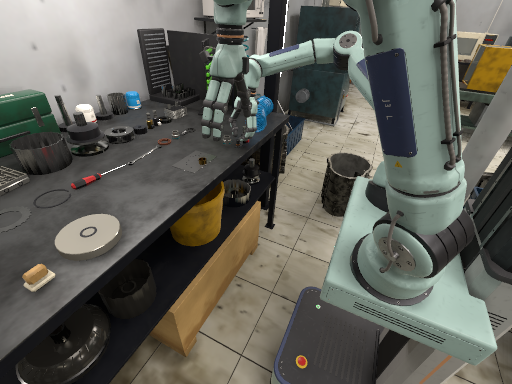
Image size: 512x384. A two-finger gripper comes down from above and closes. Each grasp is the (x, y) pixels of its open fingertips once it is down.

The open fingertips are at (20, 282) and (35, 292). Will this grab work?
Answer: Yes

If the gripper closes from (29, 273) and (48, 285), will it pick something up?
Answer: Yes

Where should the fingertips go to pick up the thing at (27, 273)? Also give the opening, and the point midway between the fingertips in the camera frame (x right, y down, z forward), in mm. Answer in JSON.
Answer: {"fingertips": [[15, 294], [61, 266]], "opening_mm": 89, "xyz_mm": [-480, 195, 569]}

